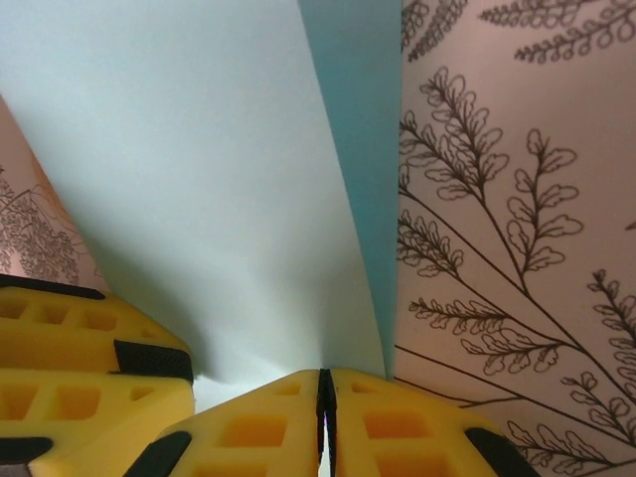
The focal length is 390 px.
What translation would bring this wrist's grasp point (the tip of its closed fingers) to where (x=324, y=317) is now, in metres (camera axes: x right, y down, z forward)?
(0.000, -0.018, -0.007)

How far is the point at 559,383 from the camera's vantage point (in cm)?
6.7

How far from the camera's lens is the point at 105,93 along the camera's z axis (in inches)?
3.86

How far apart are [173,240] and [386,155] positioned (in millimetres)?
64

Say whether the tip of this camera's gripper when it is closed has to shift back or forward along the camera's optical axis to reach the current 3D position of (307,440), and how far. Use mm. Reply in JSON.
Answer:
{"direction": "back", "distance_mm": 32}

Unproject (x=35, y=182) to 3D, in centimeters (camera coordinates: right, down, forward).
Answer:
(-10.4, -2.0, 13.9)

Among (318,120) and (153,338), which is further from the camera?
(153,338)

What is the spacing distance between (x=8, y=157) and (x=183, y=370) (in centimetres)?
10.6

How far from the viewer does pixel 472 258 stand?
6.9 centimetres

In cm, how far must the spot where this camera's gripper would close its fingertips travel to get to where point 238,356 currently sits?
2.9

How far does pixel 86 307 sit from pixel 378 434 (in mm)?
97

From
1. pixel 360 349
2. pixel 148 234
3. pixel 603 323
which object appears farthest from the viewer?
pixel 148 234

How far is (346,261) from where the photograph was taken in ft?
0.261

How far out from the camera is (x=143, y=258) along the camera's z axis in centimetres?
11.5

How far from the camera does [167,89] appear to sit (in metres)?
0.088

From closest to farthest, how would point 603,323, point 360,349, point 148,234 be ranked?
point 603,323, point 360,349, point 148,234

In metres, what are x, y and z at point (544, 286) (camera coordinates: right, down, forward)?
(0.037, 0.008, 0.064)

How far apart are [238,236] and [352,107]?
0.131ft

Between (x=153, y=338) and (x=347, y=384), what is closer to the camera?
(x=347, y=384)

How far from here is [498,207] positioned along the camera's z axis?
0.064 meters

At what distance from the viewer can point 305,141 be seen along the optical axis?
7.5 cm

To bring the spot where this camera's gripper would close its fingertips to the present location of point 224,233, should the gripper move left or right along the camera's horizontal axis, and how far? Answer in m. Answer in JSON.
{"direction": "left", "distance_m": 0.024}

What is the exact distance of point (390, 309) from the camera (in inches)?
3.13

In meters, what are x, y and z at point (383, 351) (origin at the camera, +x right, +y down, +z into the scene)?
(0.013, 0.024, 0.083)

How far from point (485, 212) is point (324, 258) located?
0.033m

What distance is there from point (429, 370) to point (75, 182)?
0.381 feet

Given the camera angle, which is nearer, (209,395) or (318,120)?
(318,120)
